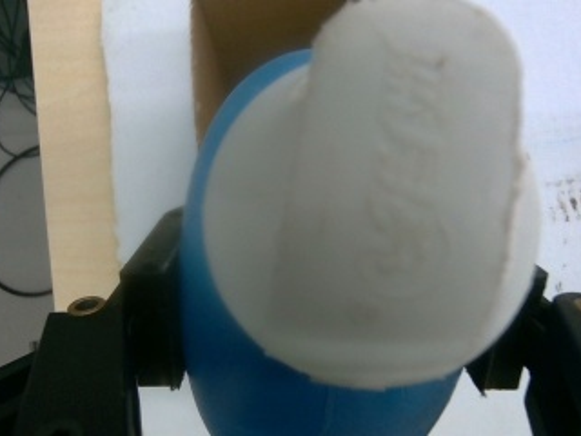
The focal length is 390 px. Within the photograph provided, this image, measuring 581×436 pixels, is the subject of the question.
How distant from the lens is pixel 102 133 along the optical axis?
37.1cm

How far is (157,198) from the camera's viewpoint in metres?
0.364

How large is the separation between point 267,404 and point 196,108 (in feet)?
0.538

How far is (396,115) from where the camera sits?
6.4 centimetres

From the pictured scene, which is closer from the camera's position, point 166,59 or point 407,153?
point 407,153

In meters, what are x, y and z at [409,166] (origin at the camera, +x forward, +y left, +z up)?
(0.063, -0.019, 0.008)

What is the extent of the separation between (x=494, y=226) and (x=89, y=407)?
0.067 m

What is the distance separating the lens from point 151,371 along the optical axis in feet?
0.266

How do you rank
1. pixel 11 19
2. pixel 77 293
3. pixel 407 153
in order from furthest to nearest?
1. pixel 11 19
2. pixel 77 293
3. pixel 407 153

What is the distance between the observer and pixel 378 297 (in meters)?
0.065

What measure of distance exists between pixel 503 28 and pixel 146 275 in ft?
1.423

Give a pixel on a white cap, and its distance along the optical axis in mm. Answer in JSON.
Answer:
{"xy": [380, 182], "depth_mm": 63}

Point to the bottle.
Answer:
[253, 300]

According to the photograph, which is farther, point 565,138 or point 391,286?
point 565,138

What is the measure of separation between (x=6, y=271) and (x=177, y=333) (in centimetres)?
102.0

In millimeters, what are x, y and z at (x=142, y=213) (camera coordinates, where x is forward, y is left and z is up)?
(363, 139, 4)

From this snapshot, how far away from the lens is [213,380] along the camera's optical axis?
79 mm

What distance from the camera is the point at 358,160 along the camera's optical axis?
0.063 meters

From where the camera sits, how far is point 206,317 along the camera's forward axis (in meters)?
0.075
